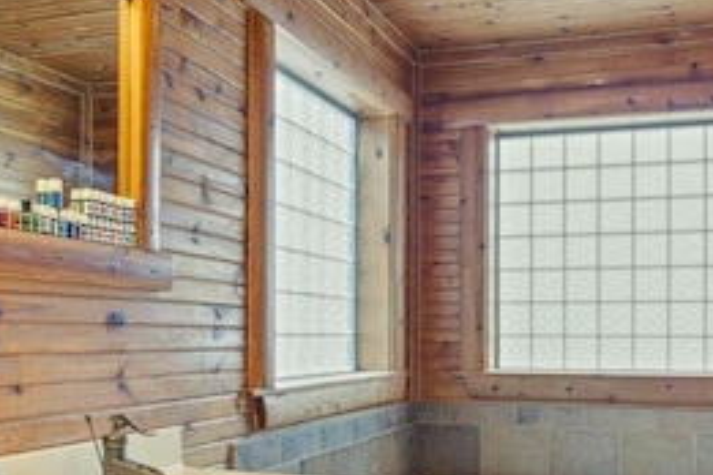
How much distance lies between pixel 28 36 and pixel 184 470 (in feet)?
3.46

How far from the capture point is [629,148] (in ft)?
13.4

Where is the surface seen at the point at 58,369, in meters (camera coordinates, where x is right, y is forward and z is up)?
(-0.64, 2.00, -0.29)

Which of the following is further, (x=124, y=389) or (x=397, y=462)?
(x=397, y=462)

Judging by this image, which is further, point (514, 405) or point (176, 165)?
point (514, 405)

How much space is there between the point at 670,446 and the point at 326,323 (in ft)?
5.07

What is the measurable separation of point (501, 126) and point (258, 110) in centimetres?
169

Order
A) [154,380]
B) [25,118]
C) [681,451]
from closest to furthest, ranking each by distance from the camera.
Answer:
[25,118] → [154,380] → [681,451]

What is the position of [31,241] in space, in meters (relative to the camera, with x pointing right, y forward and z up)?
(-0.62, 1.81, -0.02)

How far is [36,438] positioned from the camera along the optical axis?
6.30 feet

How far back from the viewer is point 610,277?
406 cm

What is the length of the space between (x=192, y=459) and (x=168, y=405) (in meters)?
0.18

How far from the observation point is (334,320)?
3.71 metres

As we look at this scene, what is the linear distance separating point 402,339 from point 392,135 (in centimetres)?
88

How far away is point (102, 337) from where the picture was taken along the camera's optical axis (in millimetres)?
2138

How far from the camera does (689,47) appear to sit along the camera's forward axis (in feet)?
12.9

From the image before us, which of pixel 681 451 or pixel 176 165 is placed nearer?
pixel 176 165

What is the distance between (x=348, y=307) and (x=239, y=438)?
1.27 meters

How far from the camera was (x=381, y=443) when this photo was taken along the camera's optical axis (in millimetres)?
3675

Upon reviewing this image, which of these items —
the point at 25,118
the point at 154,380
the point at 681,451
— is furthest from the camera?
the point at 681,451

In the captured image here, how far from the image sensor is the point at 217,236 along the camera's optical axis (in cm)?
260

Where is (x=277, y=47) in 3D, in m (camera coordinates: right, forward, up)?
(-0.25, 3.14, 0.60)

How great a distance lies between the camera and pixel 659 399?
3.80 metres
